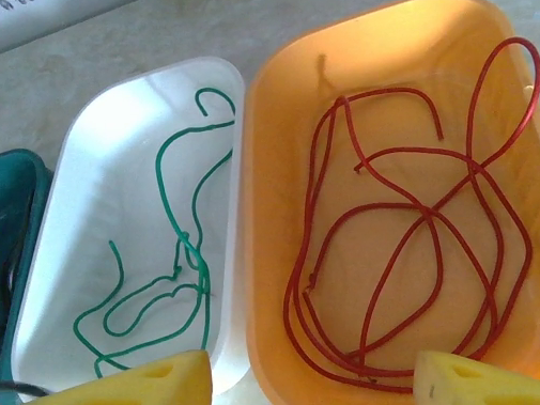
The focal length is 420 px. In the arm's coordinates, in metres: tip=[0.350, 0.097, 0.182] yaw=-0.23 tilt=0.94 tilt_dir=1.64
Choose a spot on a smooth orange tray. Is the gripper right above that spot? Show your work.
Smooth orange tray: at (430, 43)
Spot straight below the gripper: (420, 392)
Gap right in the picture: about 0.036 m
Gap up in the picture: about 0.217 m
Picture right, in the arm's axes = (cos(yaw), sin(yaw)) = (cos(-0.23), sin(-0.23)) = (0.974, -0.228)
Picture up, in the arm's axes = (-sin(yaw), cos(yaw)) = (0.228, 0.974)
Move = gap right * picture right + gap up * picture up = 0.036 * (0.974, -0.228) + 0.217 * (0.228, 0.974) = (0.085, 0.203) m
Goal = tip + move = (0.350, 0.097) + (0.085, 0.203) = (0.435, 0.300) m
Distance to move = sqrt(0.085^2 + 0.203^2) = 0.220 m
Lined up (within 0.02 m)? 0.220 >= 0.02, so no
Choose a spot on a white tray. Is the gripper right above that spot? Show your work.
White tray: at (104, 198)
Spot straight below the gripper: (420, 392)
Gap right in the picture: about -0.241 m
Gap up in the picture: about 0.153 m
Picture right, in the arm's axes = (cos(yaw), sin(yaw)) = (cos(-0.23), sin(-0.23)) = (0.974, -0.228)
Picture up, in the arm's axes = (-sin(yaw), cos(yaw)) = (0.228, 0.974)
Move = gap right * picture right + gap up * picture up = -0.241 * (0.974, -0.228) + 0.153 * (0.228, 0.974) = (-0.200, 0.204) m
Goal = tip + move = (0.350, 0.097) + (-0.200, 0.204) = (0.150, 0.301) m
Distance to move = sqrt((-0.200)^2 + 0.204^2) = 0.286 m
Lined up (within 0.02 m)? 0.286 >= 0.02, so no
